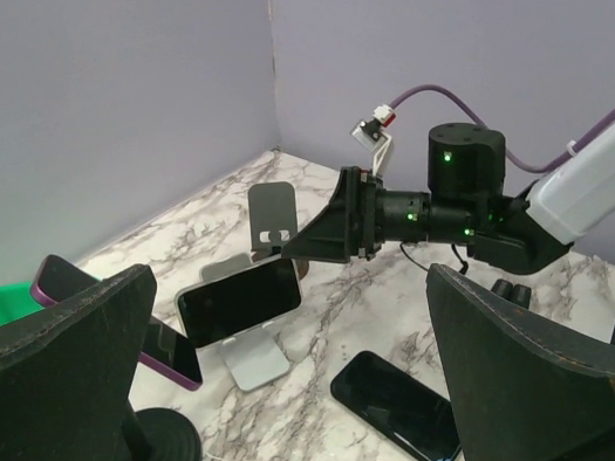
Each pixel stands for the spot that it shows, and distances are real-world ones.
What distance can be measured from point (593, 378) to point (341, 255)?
0.428m

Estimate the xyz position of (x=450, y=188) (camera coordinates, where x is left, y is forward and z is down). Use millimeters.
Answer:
(-140, 447, -41)

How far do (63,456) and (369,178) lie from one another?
1.363 feet

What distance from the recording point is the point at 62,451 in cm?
9.6

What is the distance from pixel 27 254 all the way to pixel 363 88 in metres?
0.628

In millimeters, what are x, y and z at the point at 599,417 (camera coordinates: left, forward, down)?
(-39, 62, 25)

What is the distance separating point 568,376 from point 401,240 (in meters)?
0.429

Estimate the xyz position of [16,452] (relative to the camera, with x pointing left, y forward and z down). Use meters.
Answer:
(0.051, 0.081, 0.039)

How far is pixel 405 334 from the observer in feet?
1.982

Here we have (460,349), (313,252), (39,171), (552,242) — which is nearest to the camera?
(460,349)

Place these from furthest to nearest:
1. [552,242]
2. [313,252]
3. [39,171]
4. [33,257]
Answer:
[33,257] > [39,171] > [313,252] > [552,242]

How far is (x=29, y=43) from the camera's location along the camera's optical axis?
0.574 metres

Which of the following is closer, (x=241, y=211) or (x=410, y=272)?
(x=410, y=272)

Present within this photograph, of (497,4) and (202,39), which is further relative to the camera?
(202,39)

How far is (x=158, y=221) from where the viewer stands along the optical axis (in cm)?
82.3

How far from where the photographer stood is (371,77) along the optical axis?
2.738 ft

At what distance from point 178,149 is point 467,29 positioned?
526 millimetres

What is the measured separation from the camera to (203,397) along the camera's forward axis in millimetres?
537

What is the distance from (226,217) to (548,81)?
0.562 metres

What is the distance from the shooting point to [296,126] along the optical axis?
1014 mm

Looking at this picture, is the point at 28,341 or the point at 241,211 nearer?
the point at 28,341

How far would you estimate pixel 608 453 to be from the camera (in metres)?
0.062

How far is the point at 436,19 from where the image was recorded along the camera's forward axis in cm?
71.1
